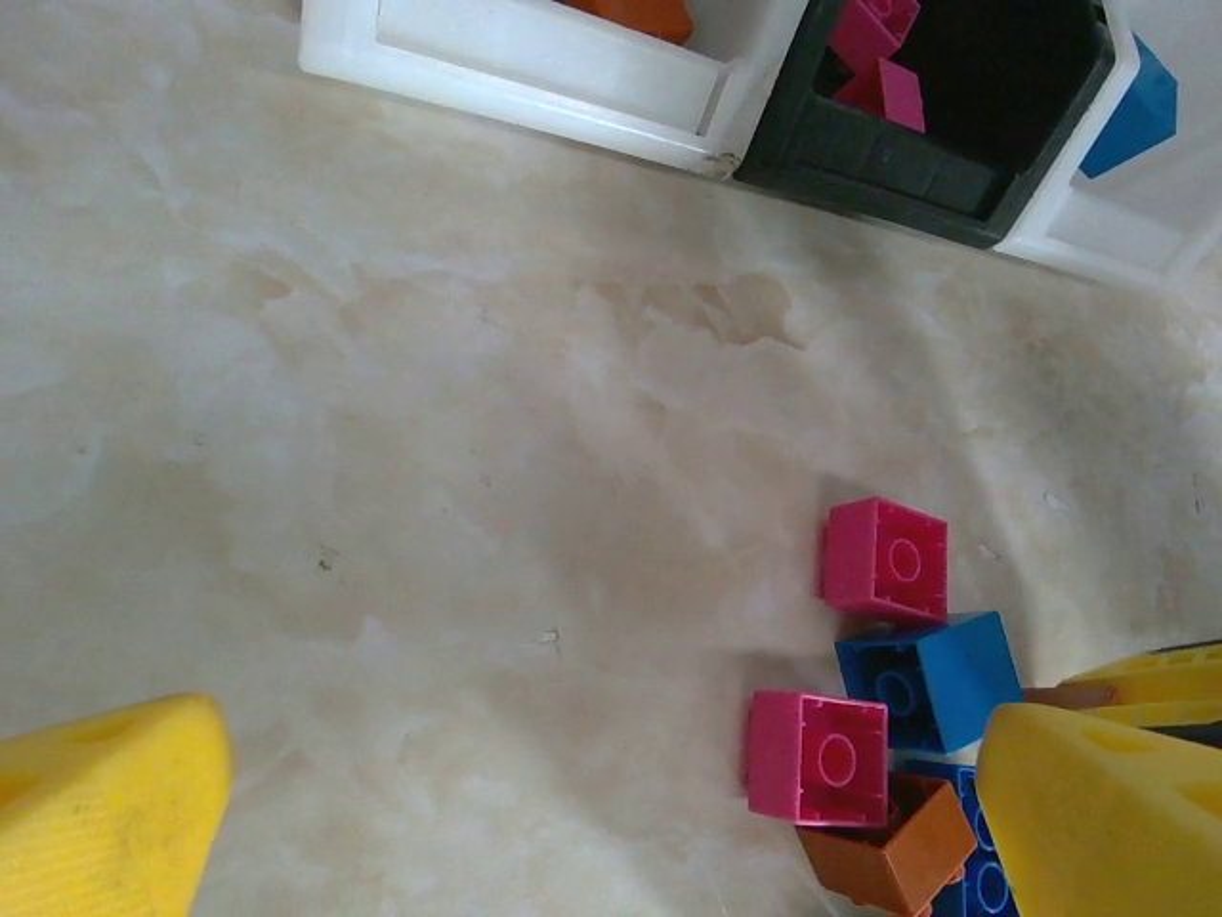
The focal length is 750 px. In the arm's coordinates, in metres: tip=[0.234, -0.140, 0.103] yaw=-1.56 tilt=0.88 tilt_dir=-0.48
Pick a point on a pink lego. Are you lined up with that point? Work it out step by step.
Pink lego: pixel (816, 749)
Where the gripper would land if lowered vertically: (406, 716)
Error right in the image ~ 0.101 m
Error up in the image ~ -0.009 m
Image right, in the arm's axes = (cos(yaw), sin(yaw)) = (cos(-1.56), sin(-1.56)) = (0.011, -1.000)
Image up, in the arm's axes = (-sin(yaw), cos(yaw)) = (1.000, 0.011)
Move = error right * image right + error up * image up = 0.101 * (0.011, -1.000) + (-0.009) * (1.000, 0.011) = (-0.008, -0.101) m
Target = tip + move = (0.234, -0.140) + (-0.008, -0.101) = (0.226, -0.241) m
Length of the move = sqrt((-0.008)**2 + (-0.101)**2) = 0.101 m
Lined up (within 0.02 m)? 0.101 >= 0.02, so no
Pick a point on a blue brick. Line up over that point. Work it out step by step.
Blue brick: pixel (940, 679)
Where the gripper would land if lowered vertically: (406, 716)
Error right in the image ~ 0.138 m
Error up in the image ~ 0.009 m
Image right, in the arm's axes = (cos(yaw), sin(yaw)) = (cos(-1.56), sin(-1.56)) = (0.011, -1.000)
Image up, in the arm's axes = (-sin(yaw), cos(yaw)) = (1.000, 0.011)
Move = error right * image right + error up * image up = 0.138 * (0.011, -1.000) + 0.009 * (1.000, 0.011) = (0.011, -0.138) m
Target = tip + move = (0.234, -0.140) + (0.011, -0.138) = (0.245, -0.278) m
Length of the move = sqrt(0.011**2 + (-0.138)**2) = 0.138 m
Lined up before the move (within 0.02 m)? 0.138 >= 0.02, so no
